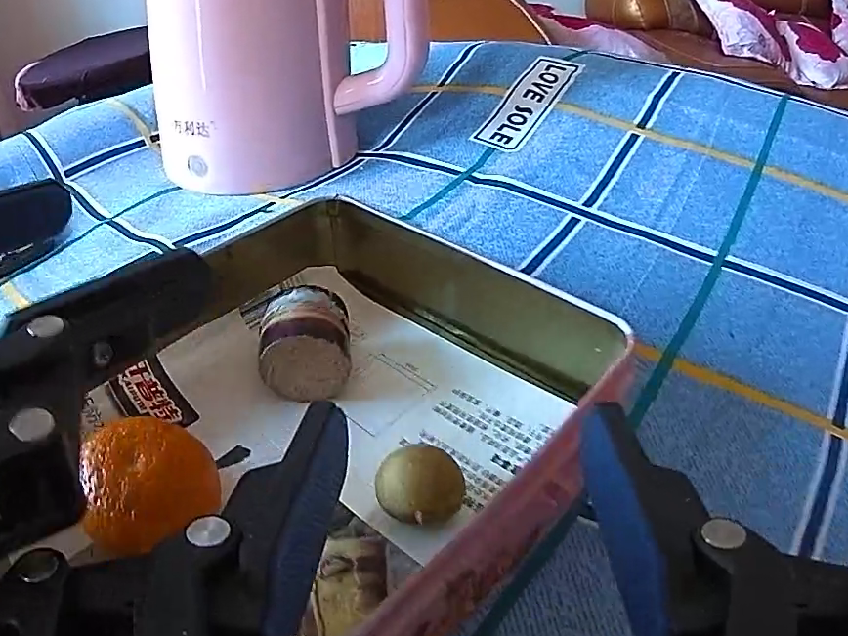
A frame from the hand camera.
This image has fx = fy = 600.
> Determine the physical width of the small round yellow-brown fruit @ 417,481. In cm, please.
2.6 centimetres
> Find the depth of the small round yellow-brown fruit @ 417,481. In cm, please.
16.2 centimetres
